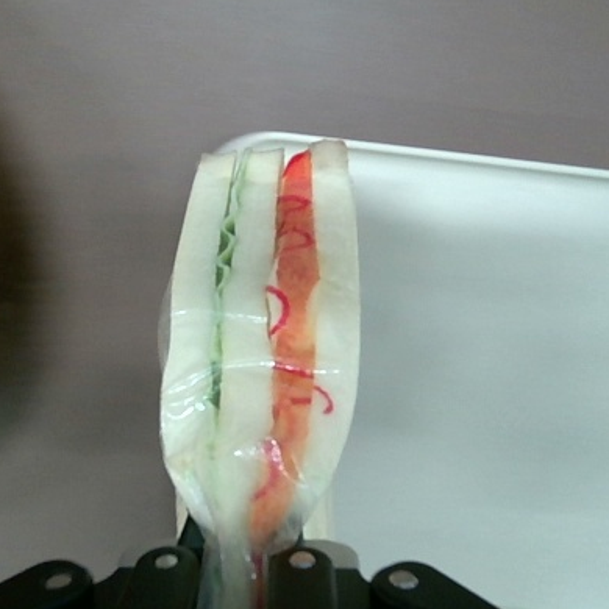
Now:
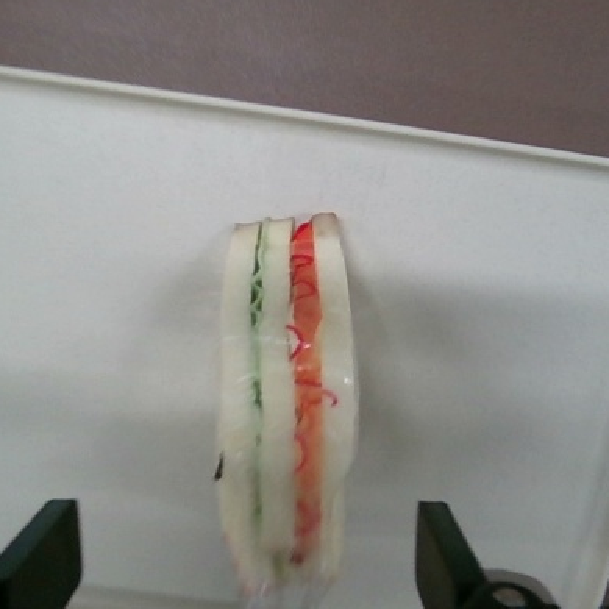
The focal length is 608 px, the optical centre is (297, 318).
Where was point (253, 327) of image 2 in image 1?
moved
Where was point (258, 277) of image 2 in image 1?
moved
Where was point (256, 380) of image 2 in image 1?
moved
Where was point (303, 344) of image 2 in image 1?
moved
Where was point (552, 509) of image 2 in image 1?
out of view
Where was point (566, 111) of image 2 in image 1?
out of view
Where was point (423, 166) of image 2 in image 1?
out of view
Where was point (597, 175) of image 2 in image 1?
out of view
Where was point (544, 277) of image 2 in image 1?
out of view
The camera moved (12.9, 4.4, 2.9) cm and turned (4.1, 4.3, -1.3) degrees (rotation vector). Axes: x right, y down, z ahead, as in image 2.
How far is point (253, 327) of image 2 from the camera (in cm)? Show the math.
Match in image 1: it moved, so can't triangulate
Depth by eye ≈ 22.2 cm
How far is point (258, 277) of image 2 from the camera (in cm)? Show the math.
Match in image 1: it moved, so can't triangulate
Depth by eye ≈ 23.0 cm
